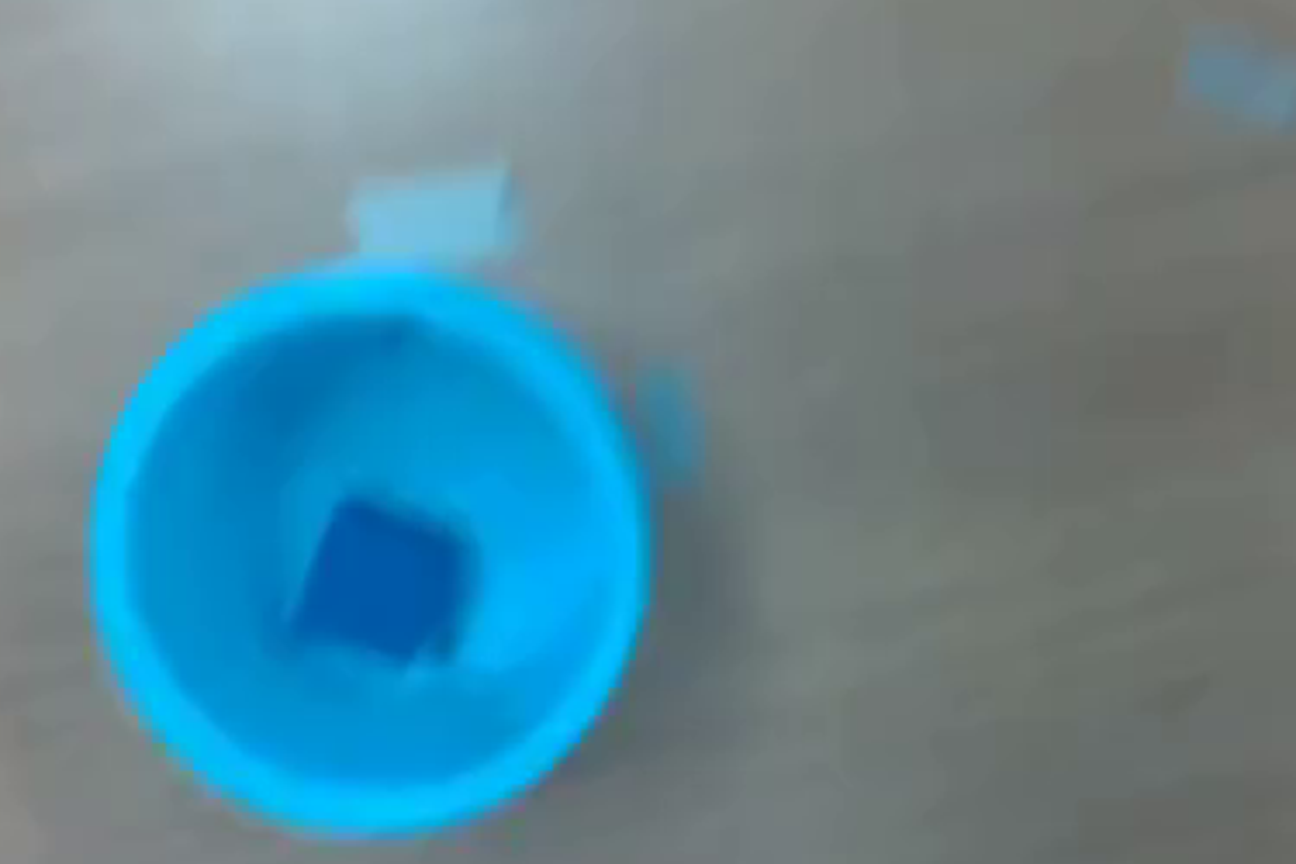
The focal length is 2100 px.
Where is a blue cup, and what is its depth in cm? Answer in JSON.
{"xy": [368, 523], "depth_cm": 42.3}
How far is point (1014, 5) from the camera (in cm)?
40.9
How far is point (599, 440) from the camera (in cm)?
36.2
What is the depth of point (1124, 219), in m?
0.418
